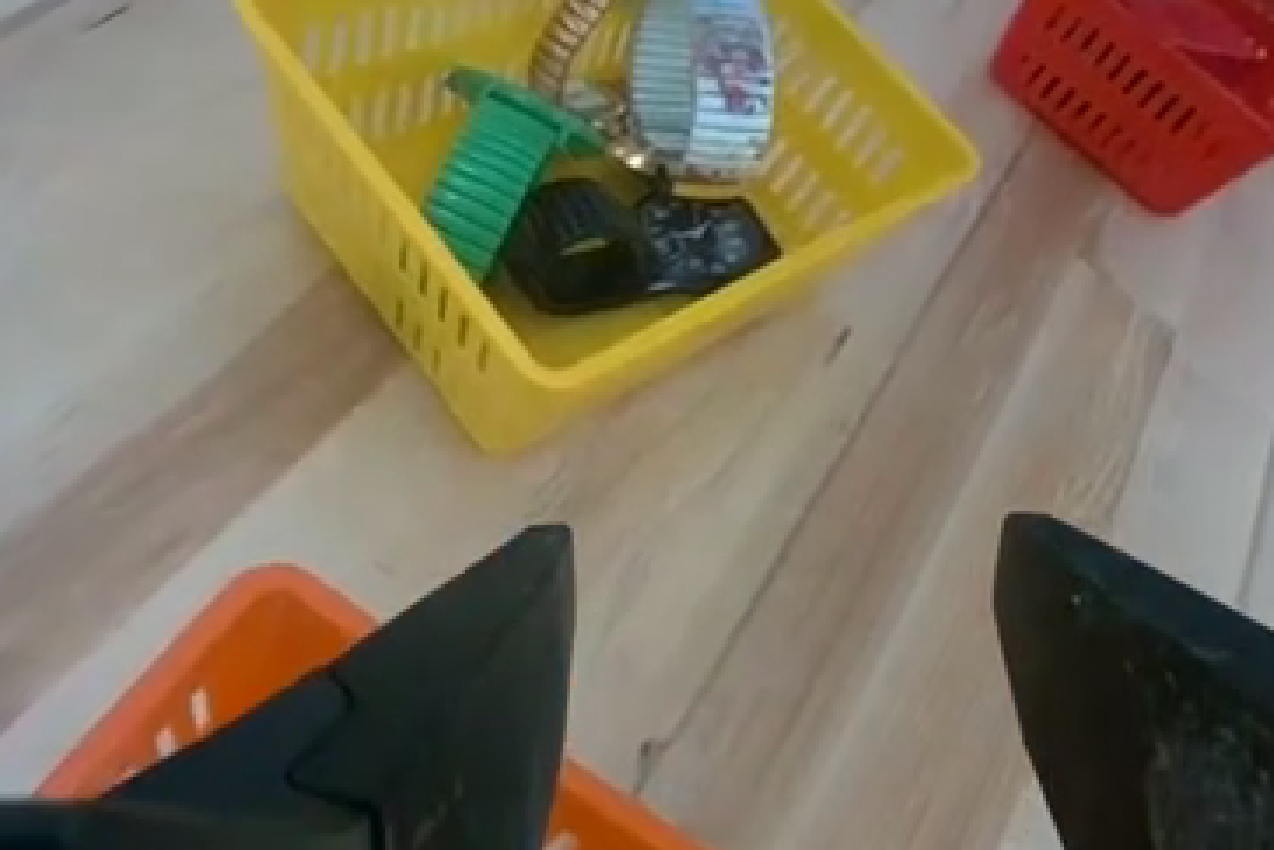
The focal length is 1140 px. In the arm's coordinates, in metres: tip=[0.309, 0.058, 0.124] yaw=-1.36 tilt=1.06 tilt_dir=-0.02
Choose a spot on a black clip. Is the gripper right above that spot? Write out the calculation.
Black clip: pixel (617, 253)
Going straight down, the gripper lands at: (573, 809)
Offset right in the picture: about 0.010 m
Offset up in the picture: about 0.141 m
Picture right, in the arm's axes = (cos(yaw), sin(yaw)) = (cos(-1.36), sin(-1.36)) = (0.209, -0.978)
Picture up, in the arm's axes = (-sin(yaw), cos(yaw)) = (0.978, 0.209)
Move = offset right * picture right + offset up * picture up = 0.010 * (0.209, -0.978) + 0.141 * (0.978, 0.209) = (0.140, 0.020) m
Target = tip + move = (0.309, 0.058) + (0.140, 0.020) = (0.449, 0.078) m
Distance to move = sqrt(0.140^2 + 0.020^2) = 0.141 m
Lined up (within 0.02 m)? 0.141 >= 0.02, so no
